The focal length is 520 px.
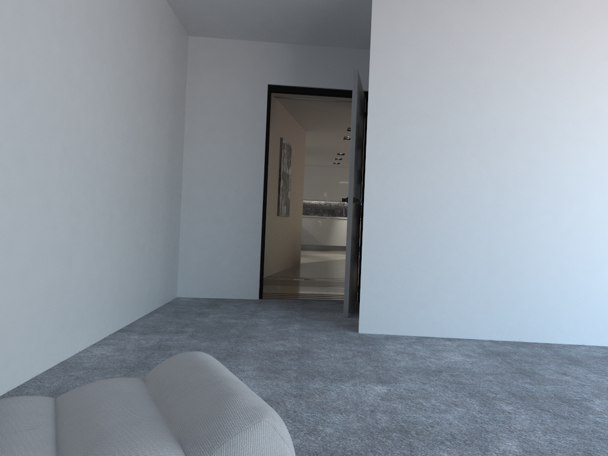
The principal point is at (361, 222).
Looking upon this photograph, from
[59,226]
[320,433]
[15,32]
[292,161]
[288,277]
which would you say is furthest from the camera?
[292,161]

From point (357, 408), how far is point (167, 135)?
3152 millimetres

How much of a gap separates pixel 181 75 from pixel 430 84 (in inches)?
96.7

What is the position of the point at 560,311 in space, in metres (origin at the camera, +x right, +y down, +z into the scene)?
(1.37, 0.61, 3.59)

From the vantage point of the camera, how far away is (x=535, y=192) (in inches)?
142

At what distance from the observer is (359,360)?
9.59ft

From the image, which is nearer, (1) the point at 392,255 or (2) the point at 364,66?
(1) the point at 392,255

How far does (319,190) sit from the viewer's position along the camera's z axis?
15730 millimetres

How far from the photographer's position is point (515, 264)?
11.8 ft

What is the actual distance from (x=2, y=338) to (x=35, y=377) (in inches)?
14.0

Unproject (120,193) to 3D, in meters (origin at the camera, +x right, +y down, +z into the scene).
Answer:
(-1.55, -0.19, 3.37)

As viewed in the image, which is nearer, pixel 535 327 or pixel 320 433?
pixel 320 433

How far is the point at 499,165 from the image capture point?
3623mm

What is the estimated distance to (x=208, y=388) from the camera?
1087mm

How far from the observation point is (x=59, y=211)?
8.37 ft

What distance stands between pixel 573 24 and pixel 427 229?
5.71 feet

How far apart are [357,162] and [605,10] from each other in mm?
2169

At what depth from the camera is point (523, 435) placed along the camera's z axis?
6.34 ft

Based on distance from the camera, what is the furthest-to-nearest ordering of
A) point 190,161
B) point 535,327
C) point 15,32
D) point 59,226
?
point 190,161
point 535,327
point 59,226
point 15,32

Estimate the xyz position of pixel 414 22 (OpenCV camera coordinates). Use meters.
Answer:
(0.38, -1.41, 3.66)

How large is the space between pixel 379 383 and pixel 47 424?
5.44ft

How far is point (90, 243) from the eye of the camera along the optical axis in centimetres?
293

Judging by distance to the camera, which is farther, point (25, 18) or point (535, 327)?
point (535, 327)
